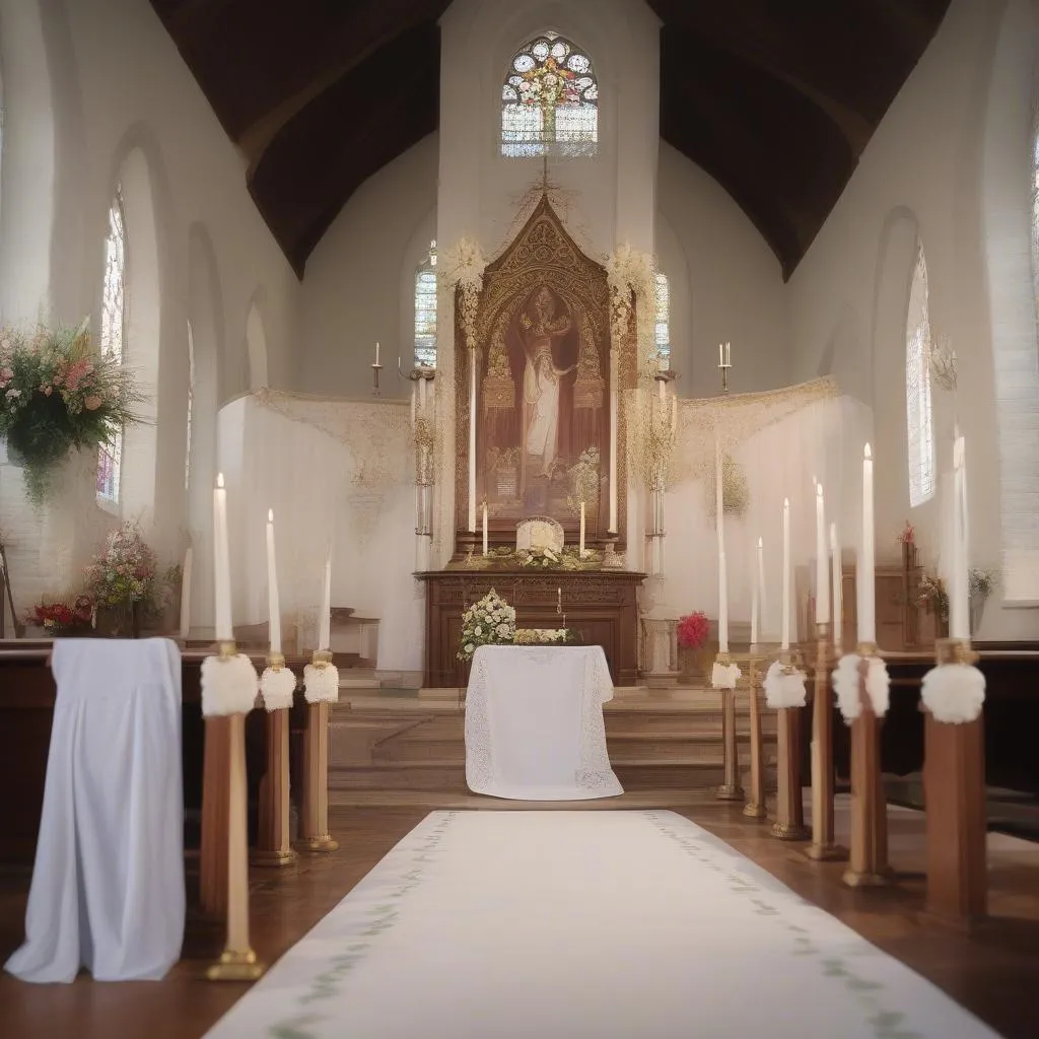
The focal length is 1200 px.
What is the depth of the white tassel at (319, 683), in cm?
525.4
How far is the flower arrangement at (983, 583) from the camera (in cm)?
974.2
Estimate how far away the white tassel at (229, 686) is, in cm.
337.1
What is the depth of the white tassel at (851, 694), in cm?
448.0
